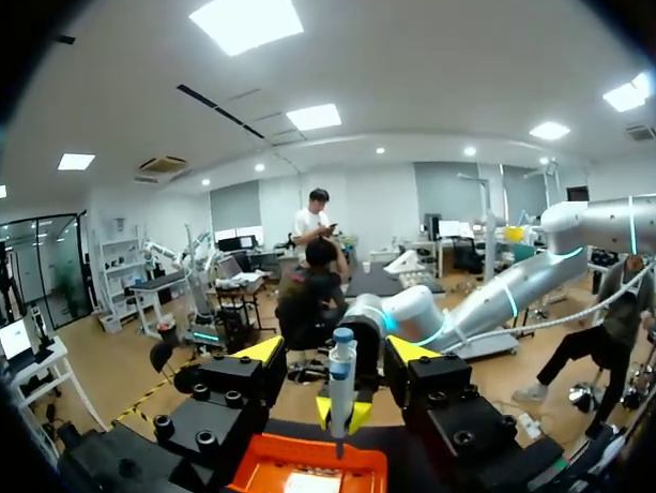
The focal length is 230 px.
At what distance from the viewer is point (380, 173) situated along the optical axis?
482.7cm

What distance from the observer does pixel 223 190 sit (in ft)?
18.020

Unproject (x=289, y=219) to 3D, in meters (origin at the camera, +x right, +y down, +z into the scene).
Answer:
(-0.904, -0.642, 5.274)

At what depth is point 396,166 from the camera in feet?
15.623

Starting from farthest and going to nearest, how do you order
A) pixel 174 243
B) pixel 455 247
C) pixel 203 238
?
pixel 174 243
pixel 455 247
pixel 203 238

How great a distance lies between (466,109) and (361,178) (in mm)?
2947

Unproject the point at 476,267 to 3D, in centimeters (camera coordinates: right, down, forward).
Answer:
(239.0, 31.9, 309.1)

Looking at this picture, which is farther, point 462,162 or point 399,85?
point 462,162

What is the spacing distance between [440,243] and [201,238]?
13.924ft

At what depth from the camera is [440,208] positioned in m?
4.718

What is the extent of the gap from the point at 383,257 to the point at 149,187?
4918 mm

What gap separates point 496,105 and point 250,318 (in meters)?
4.335

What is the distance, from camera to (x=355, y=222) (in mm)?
5016

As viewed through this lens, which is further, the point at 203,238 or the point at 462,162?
the point at 462,162

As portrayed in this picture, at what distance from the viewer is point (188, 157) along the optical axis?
9.849 ft

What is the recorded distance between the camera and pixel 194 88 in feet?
4.609

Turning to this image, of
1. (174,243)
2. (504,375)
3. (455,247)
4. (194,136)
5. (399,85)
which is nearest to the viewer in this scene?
(504,375)

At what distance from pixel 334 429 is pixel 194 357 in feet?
8.174

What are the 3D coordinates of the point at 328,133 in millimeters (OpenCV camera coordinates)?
(-7, -1750, 3218)

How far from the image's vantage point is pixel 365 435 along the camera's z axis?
1.294 ft

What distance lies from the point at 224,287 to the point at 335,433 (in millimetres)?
2023

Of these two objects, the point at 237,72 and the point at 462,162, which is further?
the point at 462,162

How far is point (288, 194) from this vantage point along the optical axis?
5.230m
